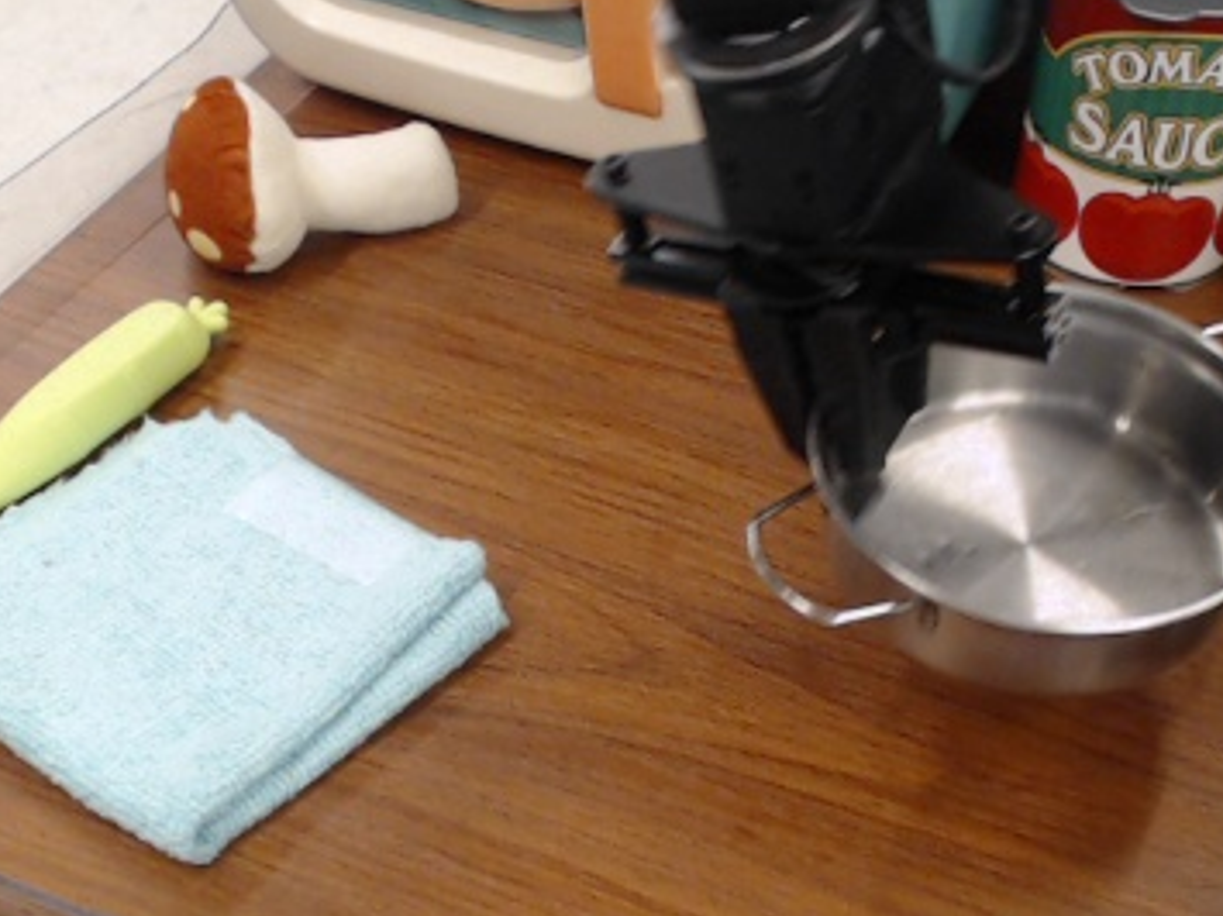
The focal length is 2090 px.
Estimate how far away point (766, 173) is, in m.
0.399
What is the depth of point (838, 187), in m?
0.394
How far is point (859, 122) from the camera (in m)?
0.393
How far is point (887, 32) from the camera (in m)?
0.394
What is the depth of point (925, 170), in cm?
41.1
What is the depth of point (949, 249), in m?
0.396
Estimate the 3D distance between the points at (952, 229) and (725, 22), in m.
0.060
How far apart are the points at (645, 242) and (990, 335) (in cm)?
8.0
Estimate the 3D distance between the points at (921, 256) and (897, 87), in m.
0.034
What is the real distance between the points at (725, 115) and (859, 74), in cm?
2.6
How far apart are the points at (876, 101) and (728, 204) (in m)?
0.035
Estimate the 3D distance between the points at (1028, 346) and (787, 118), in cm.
6.7
